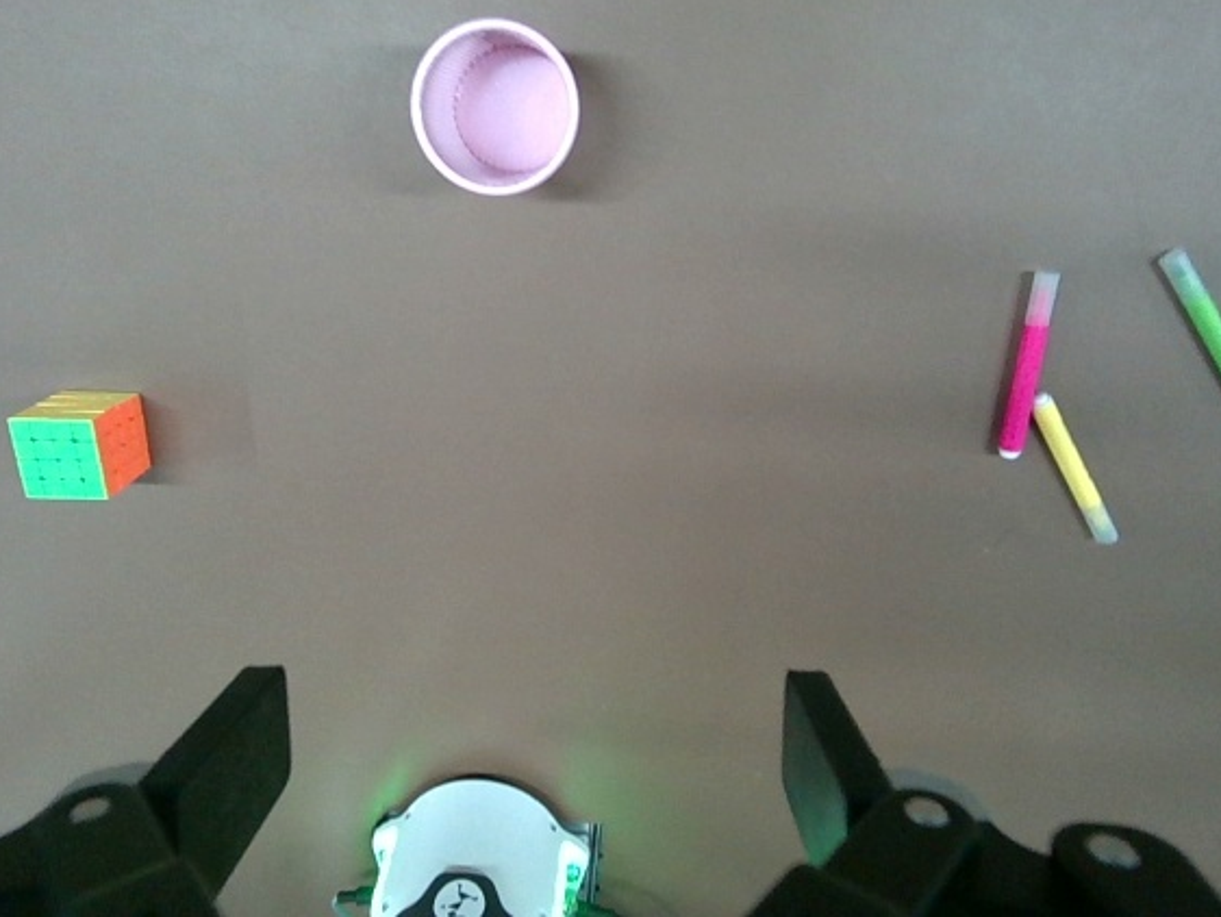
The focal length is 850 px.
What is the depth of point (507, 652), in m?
0.672
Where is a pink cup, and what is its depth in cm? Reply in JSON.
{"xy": [492, 85], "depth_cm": 52.9}
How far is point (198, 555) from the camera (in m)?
0.653
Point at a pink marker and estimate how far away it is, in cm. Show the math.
Location: (1043, 285)
Edge pixels: (1009, 456), (1048, 272)
Size in the image = √((1048 - 1009)² + (456 - 272)²) = 188 px
Actual size ≈ 13.0 cm
Distance = focal length × actual size / size in the image = 850 × 13.0 / 188 = 58.8 cm
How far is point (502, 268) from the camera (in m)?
0.572
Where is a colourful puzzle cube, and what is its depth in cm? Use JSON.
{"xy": [83, 440], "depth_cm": 56.0}
